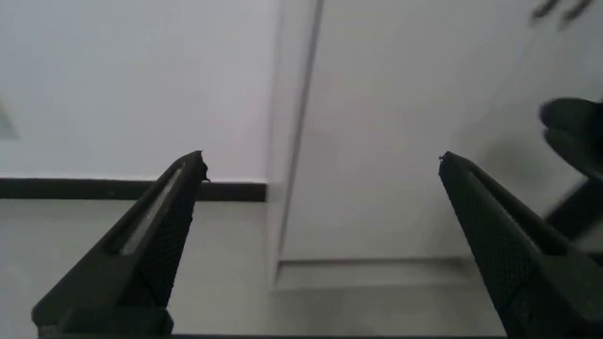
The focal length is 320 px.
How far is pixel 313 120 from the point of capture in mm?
317

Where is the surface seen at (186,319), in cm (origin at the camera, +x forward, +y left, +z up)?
(53.5, 20.1, -26.1)

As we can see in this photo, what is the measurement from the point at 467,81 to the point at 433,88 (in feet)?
0.11

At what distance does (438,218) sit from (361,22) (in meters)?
0.33

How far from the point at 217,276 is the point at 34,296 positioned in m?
0.31

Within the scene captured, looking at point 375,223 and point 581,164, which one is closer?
point 581,164

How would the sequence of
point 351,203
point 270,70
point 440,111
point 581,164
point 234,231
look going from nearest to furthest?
point 581,164
point 440,111
point 351,203
point 270,70
point 234,231

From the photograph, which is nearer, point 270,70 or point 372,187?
point 372,187

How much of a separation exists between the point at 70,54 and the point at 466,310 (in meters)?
0.83

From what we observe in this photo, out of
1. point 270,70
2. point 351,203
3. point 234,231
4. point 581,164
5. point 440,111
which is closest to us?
point 581,164

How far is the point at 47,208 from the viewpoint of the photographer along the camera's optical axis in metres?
0.63

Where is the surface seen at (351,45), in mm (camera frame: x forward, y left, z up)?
(269, -42, 106)

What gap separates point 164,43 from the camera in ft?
1.54

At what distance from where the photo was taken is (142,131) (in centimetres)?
56.4

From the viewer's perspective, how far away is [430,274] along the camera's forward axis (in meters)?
0.66

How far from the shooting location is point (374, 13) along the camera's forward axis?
0.25 meters

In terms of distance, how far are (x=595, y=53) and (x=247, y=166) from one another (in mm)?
544

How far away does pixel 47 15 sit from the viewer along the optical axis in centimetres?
42.5

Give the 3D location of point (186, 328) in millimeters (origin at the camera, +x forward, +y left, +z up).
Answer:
(521, 196, -271)

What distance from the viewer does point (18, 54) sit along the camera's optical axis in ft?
1.48

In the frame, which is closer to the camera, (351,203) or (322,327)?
(351,203)

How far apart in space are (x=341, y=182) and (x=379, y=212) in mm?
93

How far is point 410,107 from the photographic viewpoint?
0.32 m
